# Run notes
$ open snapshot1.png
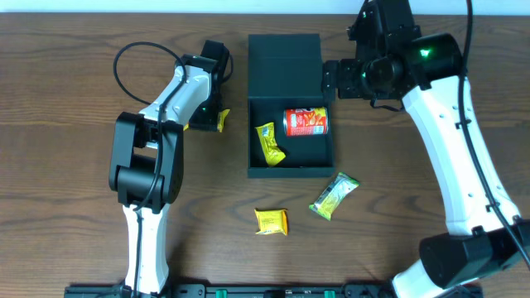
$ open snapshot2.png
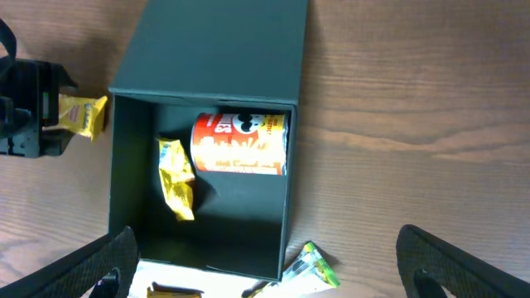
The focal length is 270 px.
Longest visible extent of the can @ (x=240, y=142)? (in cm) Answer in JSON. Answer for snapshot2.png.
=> {"value_cm": 9.8}
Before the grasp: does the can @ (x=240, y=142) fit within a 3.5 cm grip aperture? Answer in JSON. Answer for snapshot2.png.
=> {"value": false}
